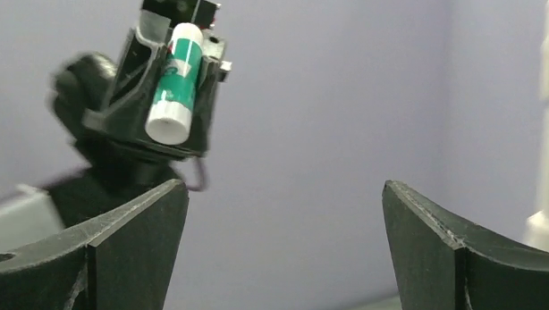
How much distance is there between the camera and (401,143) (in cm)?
89.5

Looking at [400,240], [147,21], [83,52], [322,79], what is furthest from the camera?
[322,79]

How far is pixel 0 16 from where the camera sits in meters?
0.657

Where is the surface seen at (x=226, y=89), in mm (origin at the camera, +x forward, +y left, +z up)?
(754, 91, 127)

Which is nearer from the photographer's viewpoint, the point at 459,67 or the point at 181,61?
the point at 181,61

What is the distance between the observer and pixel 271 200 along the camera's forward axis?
82.7 centimetres

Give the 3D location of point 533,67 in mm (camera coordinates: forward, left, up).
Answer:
(676, -478, 162)

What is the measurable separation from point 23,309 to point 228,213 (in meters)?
0.746

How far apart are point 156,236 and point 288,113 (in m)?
0.689

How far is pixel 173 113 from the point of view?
0.605ft

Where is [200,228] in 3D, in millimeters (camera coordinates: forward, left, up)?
(794, 147, -146)

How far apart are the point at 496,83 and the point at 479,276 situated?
82.6cm

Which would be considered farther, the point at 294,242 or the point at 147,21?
the point at 294,242

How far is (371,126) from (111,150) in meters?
0.626

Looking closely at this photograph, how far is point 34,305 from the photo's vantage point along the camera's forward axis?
6.8 cm

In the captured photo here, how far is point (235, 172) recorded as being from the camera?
2.595 feet

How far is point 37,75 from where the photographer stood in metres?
0.689

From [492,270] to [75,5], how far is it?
0.777 meters

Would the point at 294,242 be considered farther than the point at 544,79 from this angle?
Yes

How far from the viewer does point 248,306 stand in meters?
0.861

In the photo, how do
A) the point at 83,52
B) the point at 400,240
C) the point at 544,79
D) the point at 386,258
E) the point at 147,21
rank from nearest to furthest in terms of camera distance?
the point at 400,240
the point at 544,79
the point at 147,21
the point at 83,52
the point at 386,258

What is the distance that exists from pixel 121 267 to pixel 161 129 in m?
0.099

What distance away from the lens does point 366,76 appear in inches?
32.86
